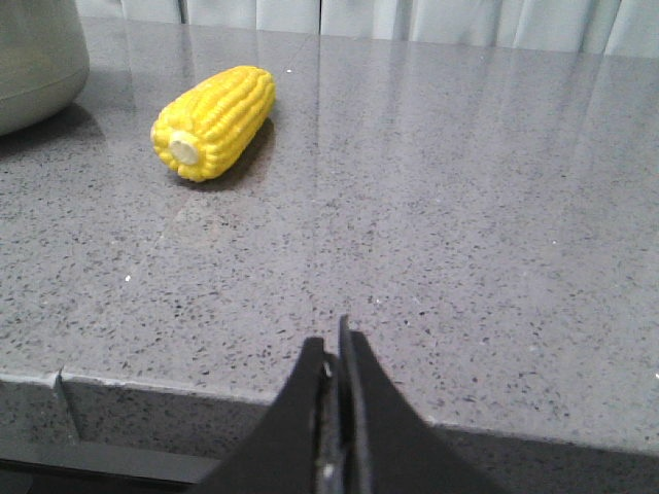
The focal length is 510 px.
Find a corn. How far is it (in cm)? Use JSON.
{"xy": [202, 131], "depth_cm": 29.1}
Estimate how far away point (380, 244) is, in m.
0.268
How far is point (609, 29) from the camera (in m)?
0.673
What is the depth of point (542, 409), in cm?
18.3
